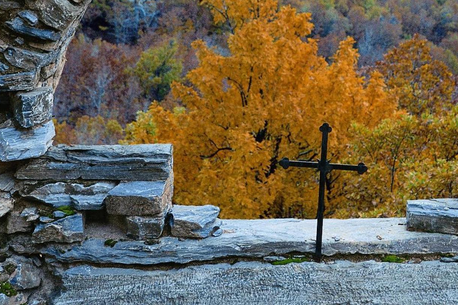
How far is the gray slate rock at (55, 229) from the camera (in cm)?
366.0
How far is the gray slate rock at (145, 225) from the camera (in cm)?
366.0
